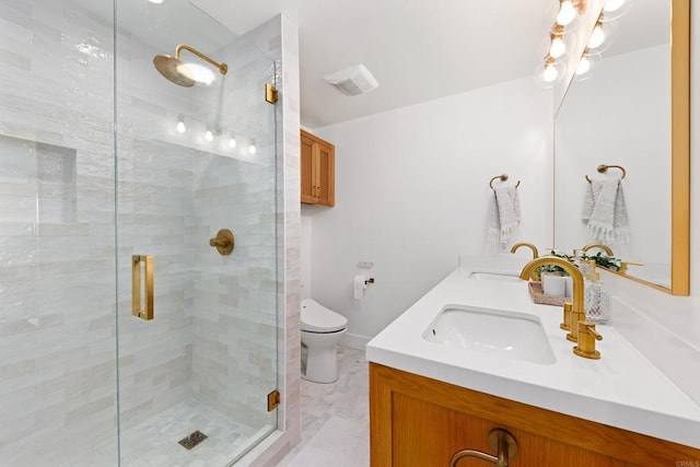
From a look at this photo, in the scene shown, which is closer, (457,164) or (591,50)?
(591,50)

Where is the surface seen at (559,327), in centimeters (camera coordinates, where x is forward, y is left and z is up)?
(82, -66, -30)

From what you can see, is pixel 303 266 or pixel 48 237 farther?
pixel 303 266

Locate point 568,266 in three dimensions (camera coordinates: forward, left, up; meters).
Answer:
(0.69, -0.58, -0.09)

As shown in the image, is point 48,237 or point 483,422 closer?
point 483,422

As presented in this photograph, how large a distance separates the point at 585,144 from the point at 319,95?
1.85m

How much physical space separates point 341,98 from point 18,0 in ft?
5.84

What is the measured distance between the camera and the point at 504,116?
2.03 metres

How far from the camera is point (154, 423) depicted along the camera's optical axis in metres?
1.48

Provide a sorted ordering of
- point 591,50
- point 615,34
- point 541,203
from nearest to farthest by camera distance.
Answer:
1. point 615,34
2. point 591,50
3. point 541,203

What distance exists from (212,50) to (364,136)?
1.49m

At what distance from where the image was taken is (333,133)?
2.77 m

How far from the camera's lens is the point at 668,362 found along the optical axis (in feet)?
1.76

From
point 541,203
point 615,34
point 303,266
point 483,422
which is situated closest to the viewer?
point 483,422

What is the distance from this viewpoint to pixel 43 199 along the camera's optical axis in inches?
47.6

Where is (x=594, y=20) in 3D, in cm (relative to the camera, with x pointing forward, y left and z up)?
(100, -94, 82)

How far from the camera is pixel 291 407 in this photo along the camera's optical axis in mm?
1408

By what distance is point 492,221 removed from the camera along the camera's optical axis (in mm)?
2020

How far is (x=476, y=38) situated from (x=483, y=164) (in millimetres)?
875

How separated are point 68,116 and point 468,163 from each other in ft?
8.28

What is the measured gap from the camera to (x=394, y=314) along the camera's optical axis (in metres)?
2.45

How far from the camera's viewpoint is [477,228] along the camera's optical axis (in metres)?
2.12

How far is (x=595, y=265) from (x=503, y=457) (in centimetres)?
77
